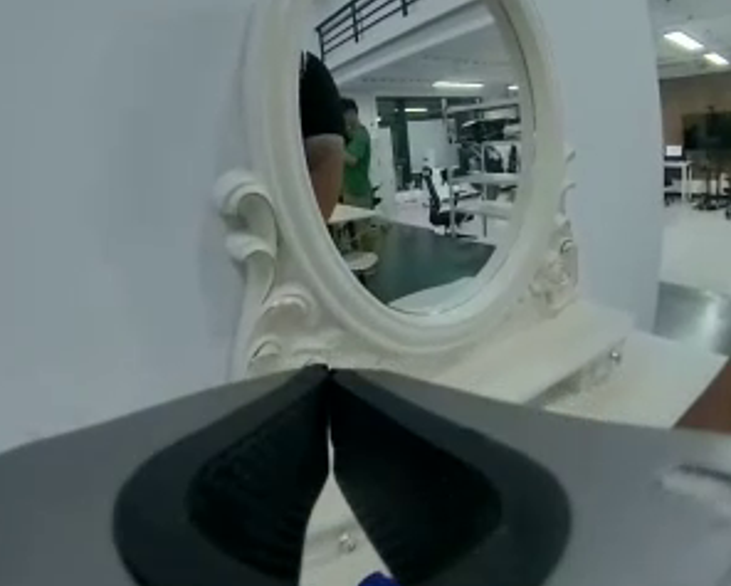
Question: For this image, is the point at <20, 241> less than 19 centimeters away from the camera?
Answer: no

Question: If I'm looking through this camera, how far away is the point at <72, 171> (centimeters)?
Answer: about 29 centimeters

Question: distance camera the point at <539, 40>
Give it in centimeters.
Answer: about 51 centimeters

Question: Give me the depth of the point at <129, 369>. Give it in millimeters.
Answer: about 388 millimeters

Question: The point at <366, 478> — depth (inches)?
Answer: about 4 inches

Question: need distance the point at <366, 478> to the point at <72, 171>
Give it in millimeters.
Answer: about 382 millimeters

